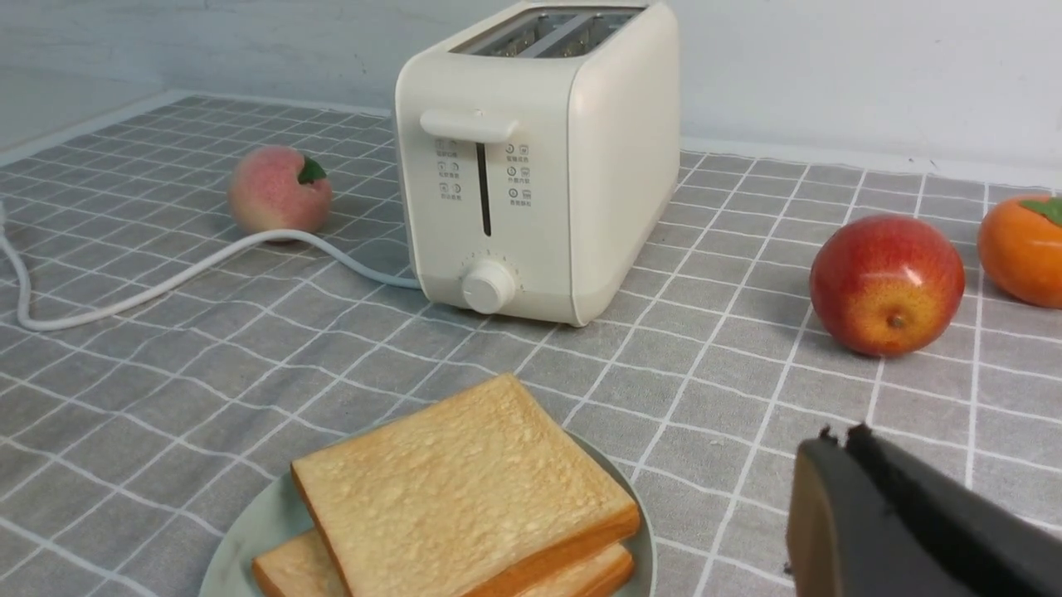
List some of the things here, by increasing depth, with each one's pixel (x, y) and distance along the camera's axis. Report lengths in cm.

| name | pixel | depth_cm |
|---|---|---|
| bread slice | [476, 492] | 32.0 |
| light green plate | [278, 514] | 34.8 |
| white toaster | [538, 143] | 40.2 |
| red apple | [881, 285] | 40.3 |
| orange persimmon | [1020, 238] | 45.9 |
| red apple | [273, 186] | 58.2 |

